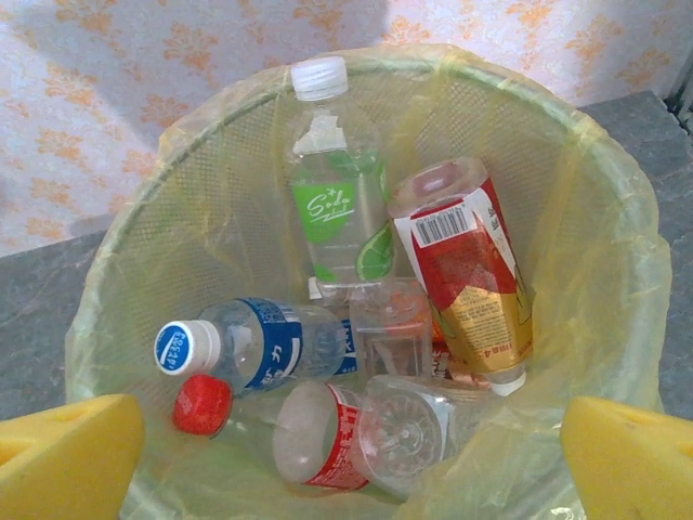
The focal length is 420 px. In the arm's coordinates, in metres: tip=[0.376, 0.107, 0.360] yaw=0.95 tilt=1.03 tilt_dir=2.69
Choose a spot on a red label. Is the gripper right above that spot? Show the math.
Red label: pixel (338, 473)
Going straight down, the gripper lands at: (426, 472)
Error right in the picture ~ -0.055 m
Error up in the picture ~ 0.003 m
Picture right, in the arm's axes = (cos(yaw), sin(yaw)) = (cos(0.95), sin(0.95)) = (0.582, 0.813)
Picture up, in the arm's axes = (-sin(yaw), cos(yaw)) = (-0.813, 0.582)
Move = error right * picture right + error up * picture up = -0.055 * (0.582, 0.813) + 0.003 * (-0.813, 0.582) = (-0.034, -0.043) m
Target = tip + move = (0.376, 0.107) + (-0.034, -0.043) = (0.342, 0.064) m
Distance to move = sqrt((-0.034)**2 + (-0.043)**2) = 0.055 m
Lined up (within 0.02 m)? 0.055 >= 0.02, so no
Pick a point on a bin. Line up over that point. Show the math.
Bin: pixel (208, 235)
Going straight down, the gripper lands at: (426, 472)
Error right in the picture ~ -0.132 m
Error up in the picture ~ 0.147 m
Picture right, in the arm's axes = (cos(yaw), sin(yaw)) = (cos(0.95), sin(0.95)) = (0.582, 0.813)
Picture up, in the arm's axes = (-sin(yaw), cos(yaw)) = (-0.813, 0.582)
Move = error right * picture right + error up * picture up = -0.132 * (0.582, 0.813) + 0.147 * (-0.813, 0.582) = (-0.196, -0.022) m
Target = tip + move = (0.376, 0.107) + (-0.196, -0.022) = (0.180, 0.085) m
Distance to move = sqrt((-0.196)**2 + (-0.022)**2) = 0.197 m
Already lined up (within 0.02 m)? 0.197 >= 0.02, so no
